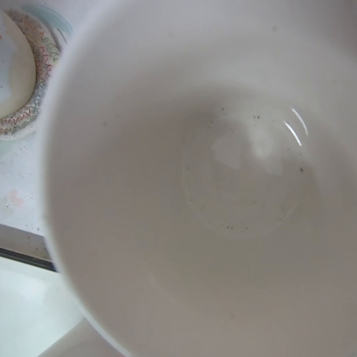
Does the point at [2, 343] lie beyond 10 centimetres of the camera? True or false?
Answer:
True
how far away is the point at [17, 245] from the point at [22, 236]
Tell me briefly.
Answer:
approx 1.0 centimetres
What is the depth value of the point at [22, 236]? Tell me briefly.
Answer:
The depth is 24.8 centimetres.
I'd like the distance from the camera to the point at [33, 239]. Tell me briefly.
Answer:
24.5 centimetres.
How far are the point at [2, 343] and the point at [29, 208] from each other? Tell me briefly.
Answer:
Close to 12.5 centimetres.
Camera distance of the point at [29, 208]? Tell me briefly.
Answer:
Looks like 24.7 centimetres.
how far is it the point at [26, 143] to the point at [18, 15]
Tell me briefly.
Answer:
Straight line: 10.3 centimetres.
